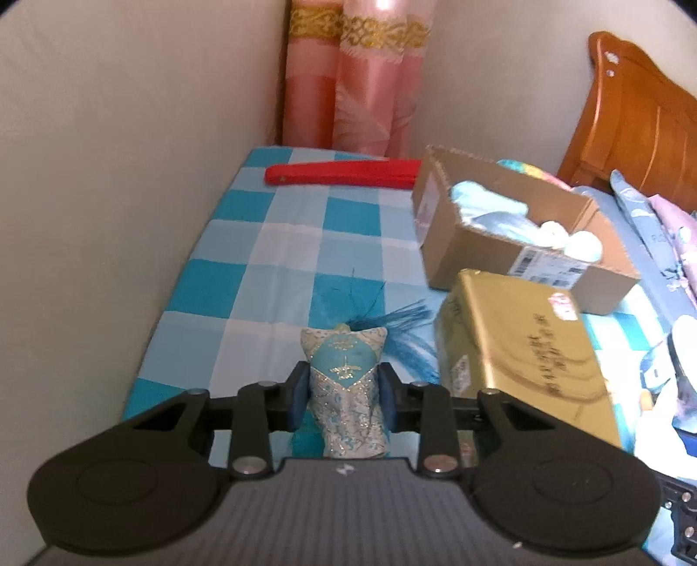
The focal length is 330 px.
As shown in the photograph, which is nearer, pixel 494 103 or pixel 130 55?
pixel 130 55

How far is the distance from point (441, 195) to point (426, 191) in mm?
45

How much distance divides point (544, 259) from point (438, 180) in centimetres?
10.7

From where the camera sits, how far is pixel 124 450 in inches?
2.20

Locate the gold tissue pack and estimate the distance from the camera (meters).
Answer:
[519,348], 0.151 meters

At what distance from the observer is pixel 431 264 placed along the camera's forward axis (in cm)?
25.6

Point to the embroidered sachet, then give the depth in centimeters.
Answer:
[346,383], 13.2 centimeters

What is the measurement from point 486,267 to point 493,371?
0.113 m

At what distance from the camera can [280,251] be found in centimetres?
26.9

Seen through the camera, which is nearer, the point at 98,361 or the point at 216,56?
the point at 98,361

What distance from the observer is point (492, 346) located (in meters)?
0.151

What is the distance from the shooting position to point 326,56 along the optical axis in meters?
0.416

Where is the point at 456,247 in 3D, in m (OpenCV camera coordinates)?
(0.080, -0.032, 0.220)

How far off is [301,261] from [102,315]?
16.1cm

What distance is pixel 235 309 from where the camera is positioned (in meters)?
0.224

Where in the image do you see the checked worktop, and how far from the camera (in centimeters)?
[279, 244], 27.5 centimeters

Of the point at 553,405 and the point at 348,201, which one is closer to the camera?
the point at 553,405

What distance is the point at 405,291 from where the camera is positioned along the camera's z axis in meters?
0.256

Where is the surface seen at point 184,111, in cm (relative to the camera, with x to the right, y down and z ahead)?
(-11.9, -13.6, 19.3)

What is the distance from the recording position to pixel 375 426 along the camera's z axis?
0.119 metres
